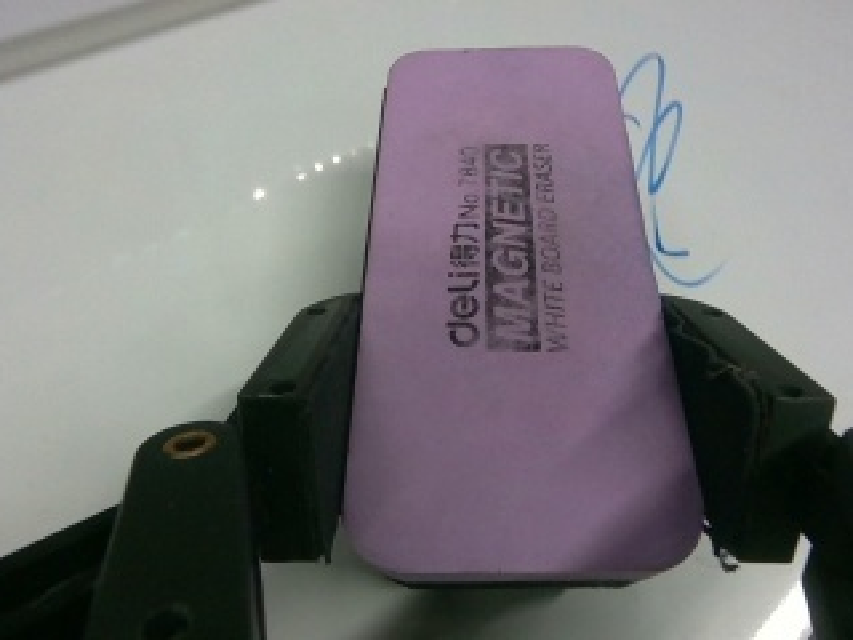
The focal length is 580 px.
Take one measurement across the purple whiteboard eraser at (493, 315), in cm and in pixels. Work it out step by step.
True size ≈ 4.5 cm
Edges: (363, 315), (659, 315)
Size in the image = 659 - 363 = 296 px
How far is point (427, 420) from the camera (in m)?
0.081
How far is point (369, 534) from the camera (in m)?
0.075
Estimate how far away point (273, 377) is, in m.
0.071
